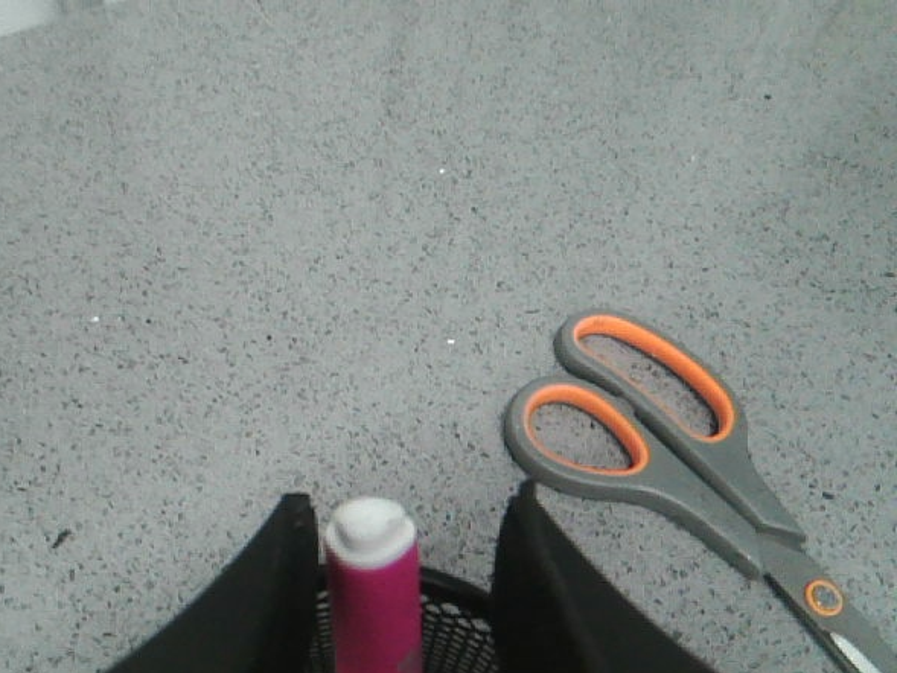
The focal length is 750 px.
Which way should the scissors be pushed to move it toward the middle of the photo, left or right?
Left.
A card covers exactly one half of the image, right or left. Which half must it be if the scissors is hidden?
Right.
